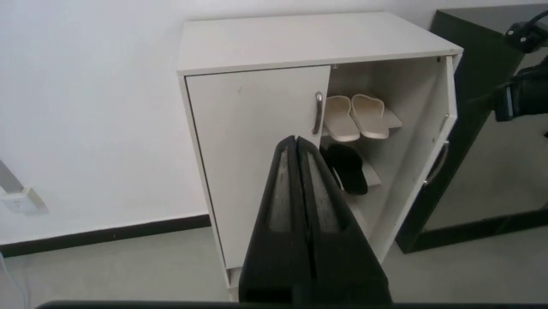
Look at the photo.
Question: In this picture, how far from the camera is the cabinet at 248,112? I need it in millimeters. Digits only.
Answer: 583

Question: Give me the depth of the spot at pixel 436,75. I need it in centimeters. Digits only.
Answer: 66.6

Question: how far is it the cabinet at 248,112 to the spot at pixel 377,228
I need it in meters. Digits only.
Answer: 0.725

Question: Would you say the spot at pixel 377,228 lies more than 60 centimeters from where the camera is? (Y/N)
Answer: Y

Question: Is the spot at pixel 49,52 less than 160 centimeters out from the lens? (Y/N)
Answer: Y

